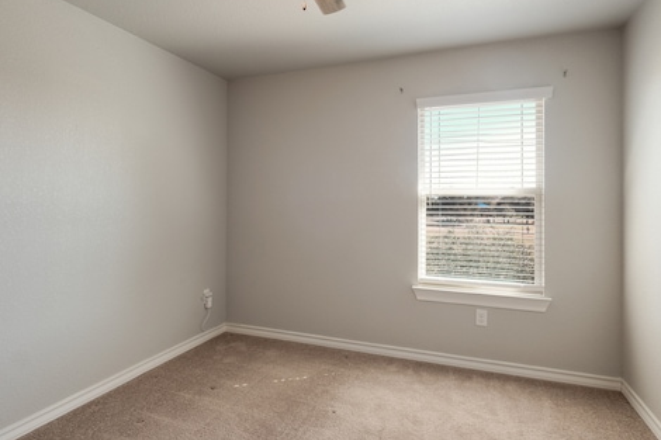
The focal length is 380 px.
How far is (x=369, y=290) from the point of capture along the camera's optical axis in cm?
321

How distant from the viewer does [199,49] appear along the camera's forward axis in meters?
2.90

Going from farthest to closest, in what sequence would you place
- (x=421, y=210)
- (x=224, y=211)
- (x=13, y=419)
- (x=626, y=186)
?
1. (x=224, y=211)
2. (x=421, y=210)
3. (x=626, y=186)
4. (x=13, y=419)

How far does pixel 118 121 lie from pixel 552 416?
3272mm

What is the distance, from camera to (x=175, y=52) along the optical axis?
296 centimetres

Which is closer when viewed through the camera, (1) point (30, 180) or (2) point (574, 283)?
(1) point (30, 180)

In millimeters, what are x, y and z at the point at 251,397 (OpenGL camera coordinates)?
(-503, -1115, -2473)

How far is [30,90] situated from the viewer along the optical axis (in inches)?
80.6

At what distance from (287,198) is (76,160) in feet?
5.36

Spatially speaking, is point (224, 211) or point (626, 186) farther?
point (224, 211)

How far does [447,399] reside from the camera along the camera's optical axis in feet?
8.10

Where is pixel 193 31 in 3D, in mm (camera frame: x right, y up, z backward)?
(-945, 1300, -2578)

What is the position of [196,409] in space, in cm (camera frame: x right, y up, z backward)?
(-80, -112, -232)

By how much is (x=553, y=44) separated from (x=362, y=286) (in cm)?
226

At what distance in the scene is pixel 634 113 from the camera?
233 cm

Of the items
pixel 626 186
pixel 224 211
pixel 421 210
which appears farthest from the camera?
pixel 224 211

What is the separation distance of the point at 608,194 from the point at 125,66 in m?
3.38

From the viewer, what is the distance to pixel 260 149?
3.52 meters

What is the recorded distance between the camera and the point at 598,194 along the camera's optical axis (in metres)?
2.59

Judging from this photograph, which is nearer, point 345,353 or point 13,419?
point 13,419

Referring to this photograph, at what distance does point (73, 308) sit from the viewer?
91.7 inches

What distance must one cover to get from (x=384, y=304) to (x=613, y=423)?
5.09 ft

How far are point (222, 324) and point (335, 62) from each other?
2597mm
